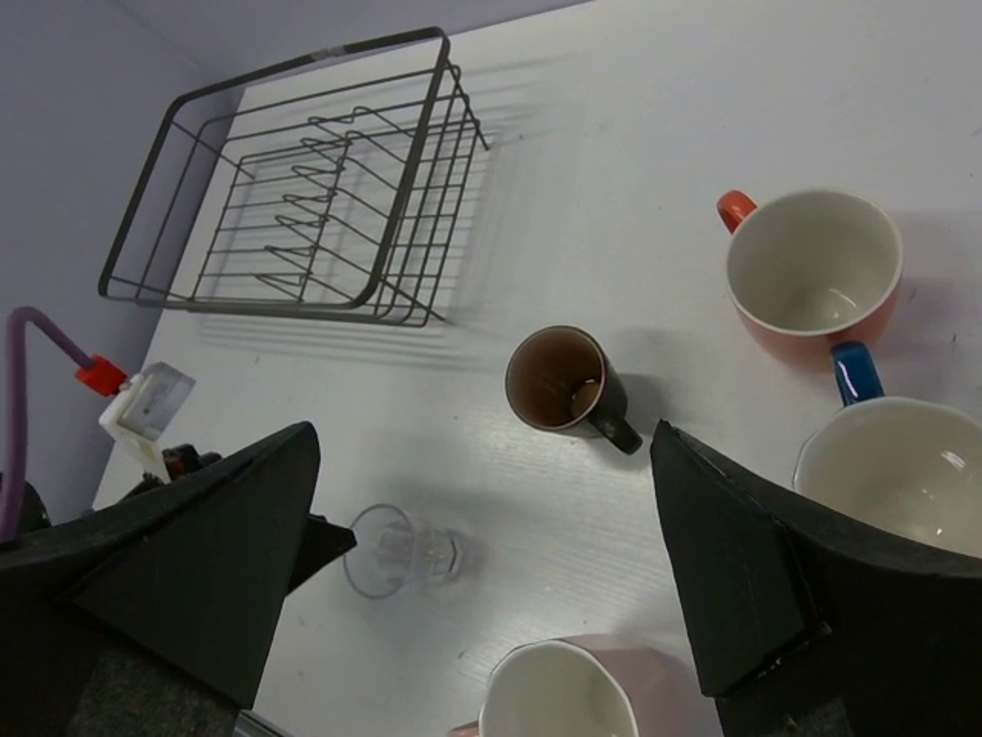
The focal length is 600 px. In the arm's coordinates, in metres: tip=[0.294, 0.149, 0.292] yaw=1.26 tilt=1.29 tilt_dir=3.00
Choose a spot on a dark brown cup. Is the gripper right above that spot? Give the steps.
Dark brown cup: at (563, 384)
Going straight down, the gripper lands at: (721, 537)
Gap right in the image ~ -0.092 m
Gap up in the image ~ 0.110 m
Image right, in the arm's axes = (cos(yaw), sin(yaw)) = (cos(1.26), sin(1.26)) = (0.306, 0.952)
Image up, in the arm's axes = (-sin(yaw), cos(yaw)) = (-0.952, 0.306)
Move = gap right * image right + gap up * image up = -0.092 * (0.306, 0.952) + 0.110 * (-0.952, 0.306) = (-0.133, -0.054) m
New position = tip + move = (0.294, 0.149) + (-0.133, -0.054) = (0.161, 0.095) m
Distance to move = sqrt((-0.133)**2 + (-0.054)**2) = 0.144 m
Lined up (within 0.02 m)? 0.144 >= 0.02, so no
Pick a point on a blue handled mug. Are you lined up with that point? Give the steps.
Blue handled mug: at (895, 461)
Going straight down, the gripper lands at: (721, 537)
Gap right in the image ~ 0.098 m
Gap up in the image ~ 0.025 m
Image right, in the arm's axes = (cos(yaw), sin(yaw)) = (cos(1.26), sin(1.26)) = (0.306, 0.952)
Image up, in the arm's axes = (-sin(yaw), cos(yaw)) = (-0.952, 0.306)
Move = gap right * image right + gap up * image up = 0.098 * (0.306, 0.952) + 0.025 * (-0.952, 0.306) = (0.006, 0.101) m
New position = tip + move = (0.294, 0.149) + (0.006, 0.101) = (0.300, 0.250) m
Distance to move = sqrt(0.006**2 + 0.101**2) = 0.101 m
Lined up (within 0.02 m)? 0.101 >= 0.02, so no
